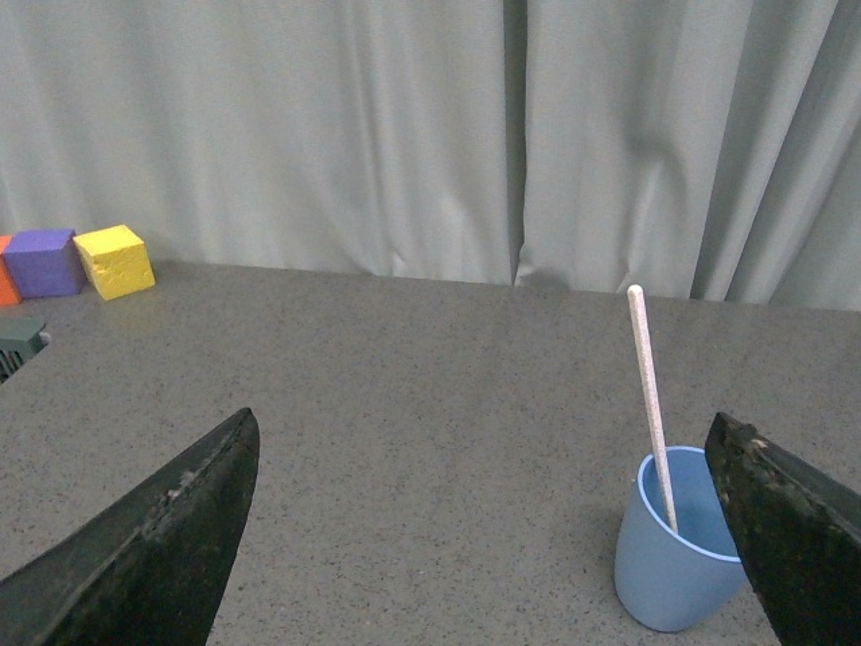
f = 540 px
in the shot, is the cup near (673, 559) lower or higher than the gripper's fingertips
Lower
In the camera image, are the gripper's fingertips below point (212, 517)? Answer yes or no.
No
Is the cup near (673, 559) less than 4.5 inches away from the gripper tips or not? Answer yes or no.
No
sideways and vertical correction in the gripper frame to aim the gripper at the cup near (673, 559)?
Right: 4.7 inches / down: 7.1 inches
